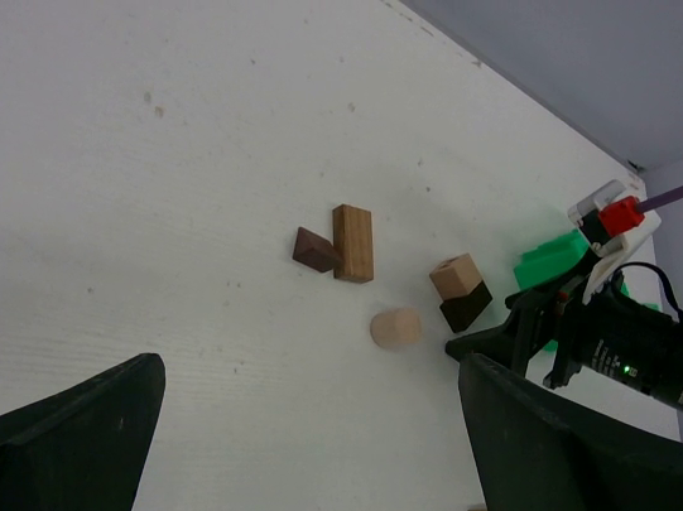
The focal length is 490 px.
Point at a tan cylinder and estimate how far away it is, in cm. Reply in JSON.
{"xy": [397, 327], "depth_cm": 38.1}
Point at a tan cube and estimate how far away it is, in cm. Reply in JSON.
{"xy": [456, 276], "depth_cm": 43.5}
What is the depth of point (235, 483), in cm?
30.8
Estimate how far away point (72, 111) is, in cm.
29.3
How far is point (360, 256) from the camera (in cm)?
38.8
